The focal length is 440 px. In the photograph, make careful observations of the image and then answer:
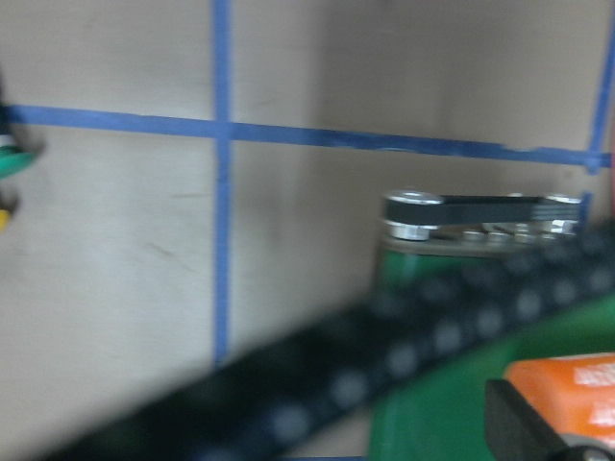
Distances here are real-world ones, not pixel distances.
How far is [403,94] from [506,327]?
0.144m

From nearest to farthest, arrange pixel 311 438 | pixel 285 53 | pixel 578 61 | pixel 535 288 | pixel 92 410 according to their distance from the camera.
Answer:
pixel 311 438
pixel 535 288
pixel 285 53
pixel 578 61
pixel 92 410

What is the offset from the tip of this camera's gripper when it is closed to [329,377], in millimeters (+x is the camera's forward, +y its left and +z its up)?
(35, 4, -7)

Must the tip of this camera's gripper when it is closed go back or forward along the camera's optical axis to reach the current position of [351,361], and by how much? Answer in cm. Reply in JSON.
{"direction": "forward", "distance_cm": 4.0}

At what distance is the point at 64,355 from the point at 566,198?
1.128 feet

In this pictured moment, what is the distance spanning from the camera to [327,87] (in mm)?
259

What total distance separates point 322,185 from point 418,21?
10.9 centimetres

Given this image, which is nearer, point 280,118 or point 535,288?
point 535,288

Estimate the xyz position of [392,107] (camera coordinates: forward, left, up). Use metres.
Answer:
(0.267, -0.049, 0.074)

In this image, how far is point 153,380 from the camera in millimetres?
296

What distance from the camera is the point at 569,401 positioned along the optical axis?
0.774 feet

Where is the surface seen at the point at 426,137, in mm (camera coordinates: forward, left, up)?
(274, -71, 57)

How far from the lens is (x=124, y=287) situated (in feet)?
0.907

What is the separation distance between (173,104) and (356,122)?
107 millimetres

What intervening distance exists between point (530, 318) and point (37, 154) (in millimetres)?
284

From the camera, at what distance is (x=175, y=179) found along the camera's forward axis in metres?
0.263

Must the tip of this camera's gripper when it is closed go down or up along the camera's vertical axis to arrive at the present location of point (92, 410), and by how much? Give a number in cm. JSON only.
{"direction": "down", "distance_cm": 6.3}

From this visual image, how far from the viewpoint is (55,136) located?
0.249m

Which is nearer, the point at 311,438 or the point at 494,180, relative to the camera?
the point at 311,438

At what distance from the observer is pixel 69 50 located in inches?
9.37

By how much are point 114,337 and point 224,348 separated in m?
0.070

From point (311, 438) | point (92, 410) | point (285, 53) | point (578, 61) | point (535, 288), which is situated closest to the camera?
point (311, 438)

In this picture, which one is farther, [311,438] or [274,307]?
[274,307]

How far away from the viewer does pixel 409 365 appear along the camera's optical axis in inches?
8.29

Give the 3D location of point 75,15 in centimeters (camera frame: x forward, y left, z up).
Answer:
(23.4, 12.5, 11.3)

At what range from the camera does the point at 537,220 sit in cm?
26.0

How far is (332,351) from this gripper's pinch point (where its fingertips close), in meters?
0.042
